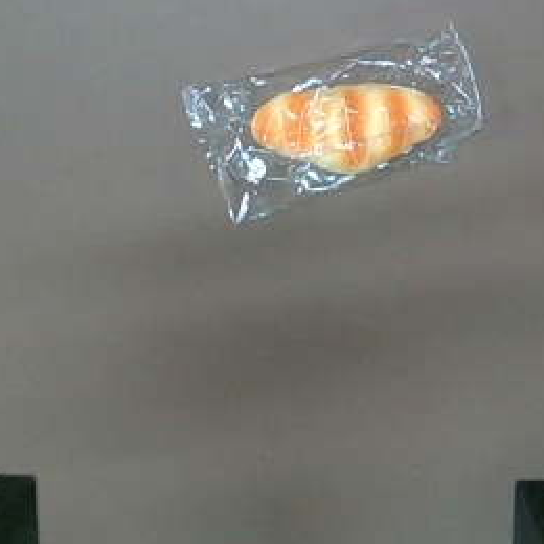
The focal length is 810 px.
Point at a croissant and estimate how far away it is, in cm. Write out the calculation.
Position in the image: (346, 128)
Endpoints: (252, 128), (438, 128)
Apparent size = 438 - 252 = 186 px
Real size ≈ 13.0 cm
Depth = focal length · real size / apparent size = 810 · 13.0 / 186 = 56.6 cm
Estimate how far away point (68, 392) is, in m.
0.615
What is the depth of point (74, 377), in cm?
61.2
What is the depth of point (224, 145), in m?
0.573
